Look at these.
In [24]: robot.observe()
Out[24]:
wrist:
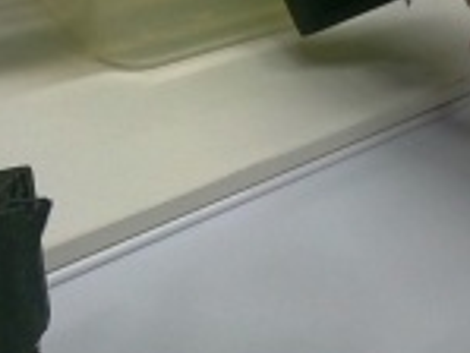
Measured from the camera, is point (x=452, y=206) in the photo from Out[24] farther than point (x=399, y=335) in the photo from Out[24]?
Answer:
yep
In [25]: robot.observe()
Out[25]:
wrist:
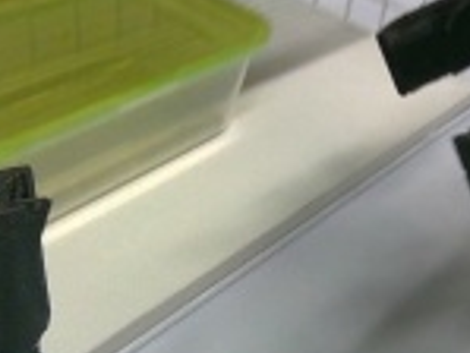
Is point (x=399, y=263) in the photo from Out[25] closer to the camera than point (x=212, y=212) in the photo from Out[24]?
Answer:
nope
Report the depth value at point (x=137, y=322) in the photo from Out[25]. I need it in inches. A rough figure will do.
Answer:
9
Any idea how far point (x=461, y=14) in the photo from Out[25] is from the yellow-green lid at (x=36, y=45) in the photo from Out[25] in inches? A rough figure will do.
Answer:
8
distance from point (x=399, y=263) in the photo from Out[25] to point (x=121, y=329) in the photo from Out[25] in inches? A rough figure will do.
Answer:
5
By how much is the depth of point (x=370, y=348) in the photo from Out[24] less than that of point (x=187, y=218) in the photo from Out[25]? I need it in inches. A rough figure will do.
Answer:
3
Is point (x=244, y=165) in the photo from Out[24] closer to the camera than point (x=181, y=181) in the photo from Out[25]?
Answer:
yep
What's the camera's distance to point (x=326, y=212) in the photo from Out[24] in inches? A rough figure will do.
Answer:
9
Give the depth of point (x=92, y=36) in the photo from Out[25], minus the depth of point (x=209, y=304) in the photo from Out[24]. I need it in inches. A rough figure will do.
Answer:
6
